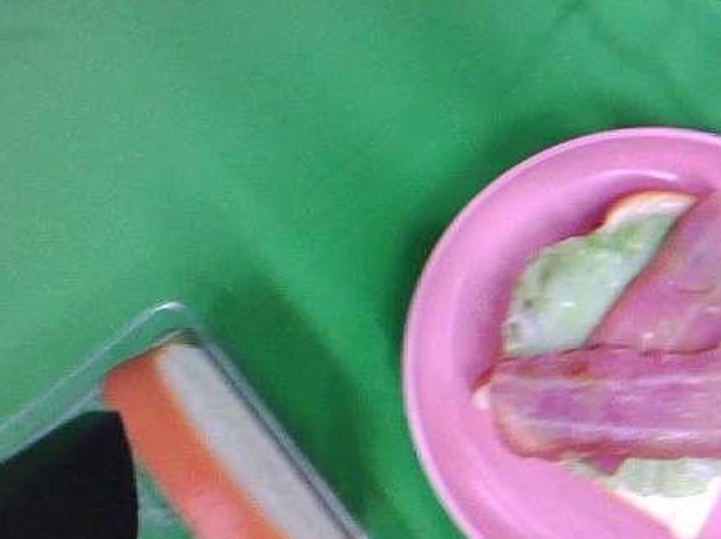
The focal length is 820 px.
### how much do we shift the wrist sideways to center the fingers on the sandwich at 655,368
8.3 centimetres right.

